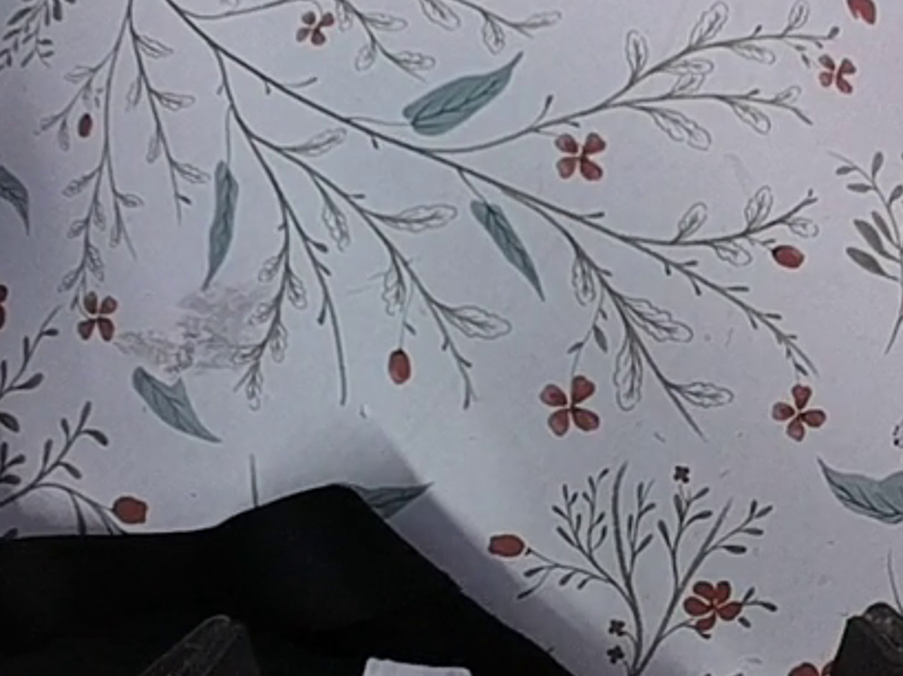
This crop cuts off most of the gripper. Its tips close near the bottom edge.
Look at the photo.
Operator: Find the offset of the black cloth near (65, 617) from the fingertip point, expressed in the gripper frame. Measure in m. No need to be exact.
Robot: 0.12 m left, 0.06 m down and 0.04 m forward
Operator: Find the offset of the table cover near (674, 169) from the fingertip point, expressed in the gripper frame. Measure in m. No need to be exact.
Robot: 0.03 m right, 0.03 m up and 0.12 m forward
